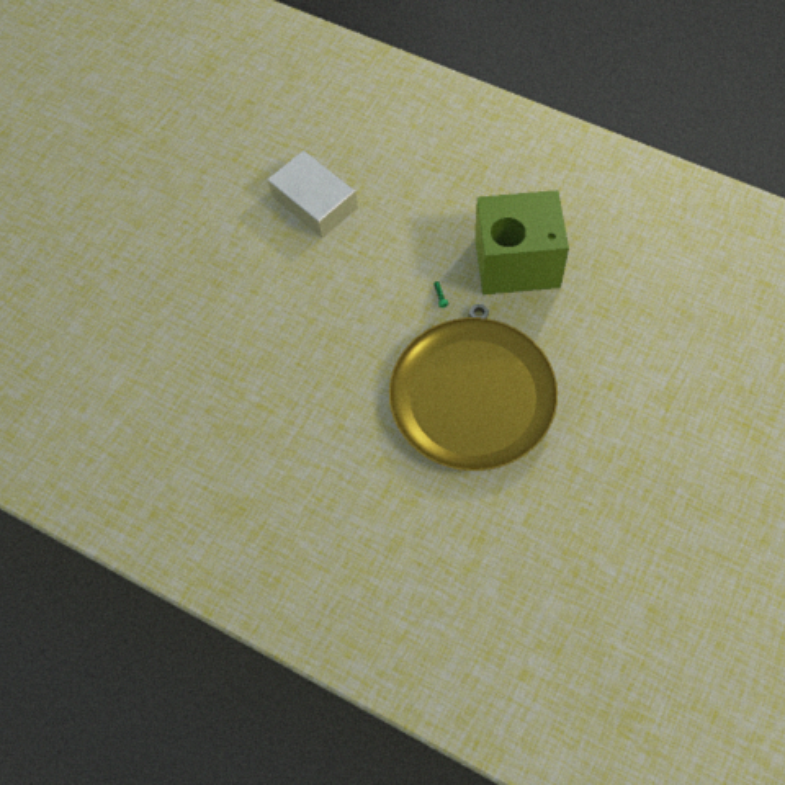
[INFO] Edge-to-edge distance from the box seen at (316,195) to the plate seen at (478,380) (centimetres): 14.7 centimeters
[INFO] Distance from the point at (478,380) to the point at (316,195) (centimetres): 23.7 centimeters
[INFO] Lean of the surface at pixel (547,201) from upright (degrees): 90°
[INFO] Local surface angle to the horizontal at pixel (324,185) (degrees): 0°
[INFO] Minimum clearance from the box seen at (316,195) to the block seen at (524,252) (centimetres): 11.9 centimeters
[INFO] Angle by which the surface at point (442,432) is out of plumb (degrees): 90°
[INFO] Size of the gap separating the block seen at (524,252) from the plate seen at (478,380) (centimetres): 3.2 centimeters
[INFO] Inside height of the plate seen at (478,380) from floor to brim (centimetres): 1.1 centimeters
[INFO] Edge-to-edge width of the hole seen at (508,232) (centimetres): 3.1 centimeters
